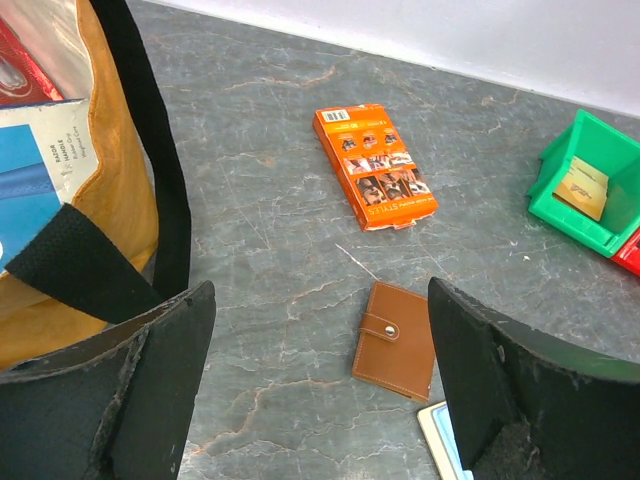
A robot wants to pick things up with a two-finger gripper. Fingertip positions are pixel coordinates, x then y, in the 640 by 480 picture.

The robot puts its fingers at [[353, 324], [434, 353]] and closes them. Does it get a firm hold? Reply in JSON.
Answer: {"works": true}

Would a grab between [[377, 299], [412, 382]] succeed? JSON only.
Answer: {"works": false, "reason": "too_narrow"}

